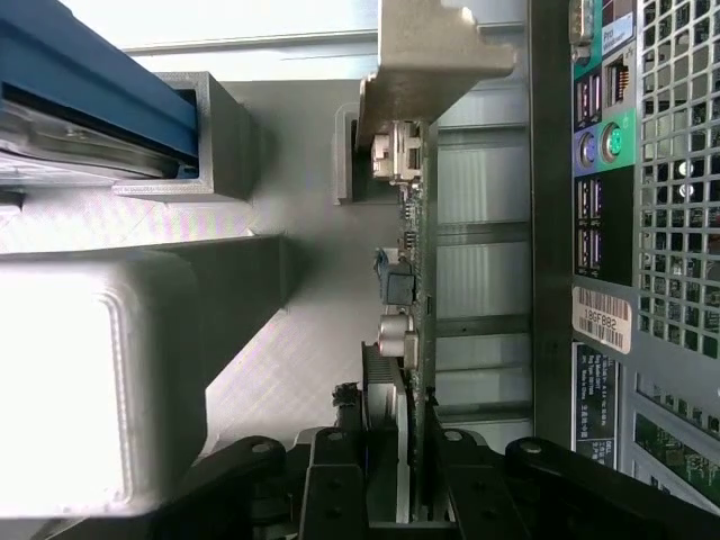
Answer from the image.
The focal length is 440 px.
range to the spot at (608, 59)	14cm
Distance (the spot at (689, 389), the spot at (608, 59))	10cm
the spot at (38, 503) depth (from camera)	5cm
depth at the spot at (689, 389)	11cm
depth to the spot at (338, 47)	18cm
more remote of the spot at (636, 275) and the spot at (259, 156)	the spot at (259, 156)
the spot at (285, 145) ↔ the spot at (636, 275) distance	13cm
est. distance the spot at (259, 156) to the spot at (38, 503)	15cm
